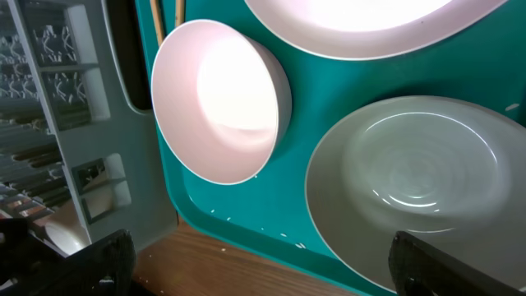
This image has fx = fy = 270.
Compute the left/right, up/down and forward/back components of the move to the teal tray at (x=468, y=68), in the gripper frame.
11.6 cm right, 5.0 cm up and 8.2 cm forward

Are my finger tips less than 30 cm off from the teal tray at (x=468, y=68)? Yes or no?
Yes

